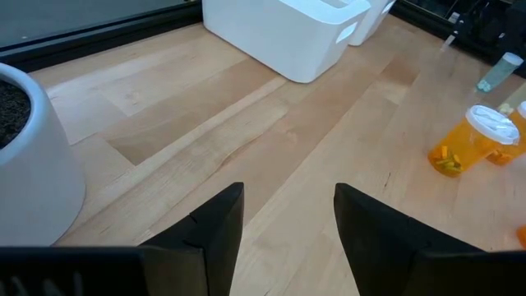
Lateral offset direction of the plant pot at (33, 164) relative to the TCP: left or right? left
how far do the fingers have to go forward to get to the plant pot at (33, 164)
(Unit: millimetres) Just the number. 14
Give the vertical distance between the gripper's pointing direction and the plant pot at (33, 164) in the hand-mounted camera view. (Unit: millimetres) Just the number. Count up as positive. 8
